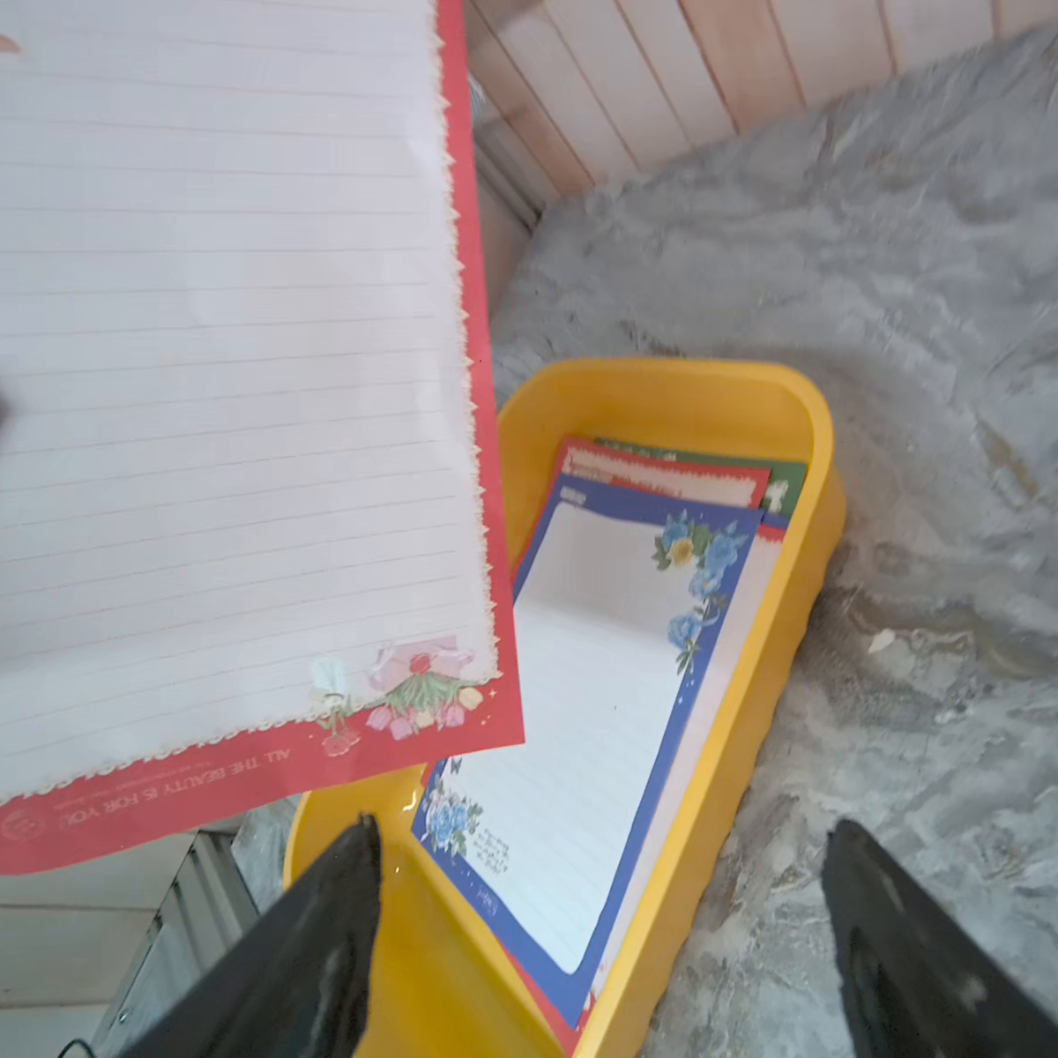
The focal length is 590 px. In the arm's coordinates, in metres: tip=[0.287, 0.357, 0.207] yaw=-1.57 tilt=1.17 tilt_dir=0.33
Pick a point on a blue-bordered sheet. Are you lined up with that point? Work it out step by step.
Blue-bordered sheet: at (597, 686)
Where the gripper would land if lowered vertically: (926, 913)
Gap right in the picture ≈ -0.154 m
Gap up in the picture ≈ 0.112 m
Picture right, in the arm's axes = (cos(yaw), sin(yaw)) = (cos(-1.57), sin(-1.57)) = (0.001, -1.000)
Picture up, in the arm's axes = (-sin(yaw), cos(yaw)) = (1.000, 0.001)
Move = gap right * picture right + gap up * picture up = -0.154 * (0.001, -1.000) + 0.112 * (1.000, 0.001) = (0.112, 0.154) m
Target = tip + move = (0.287, 0.357) + (0.112, 0.154) = (0.399, 0.511) m
Length of the move = sqrt(0.112^2 + 0.154^2) = 0.190 m
Lined up (within 0.02 m)? 0.190 >= 0.02, so no
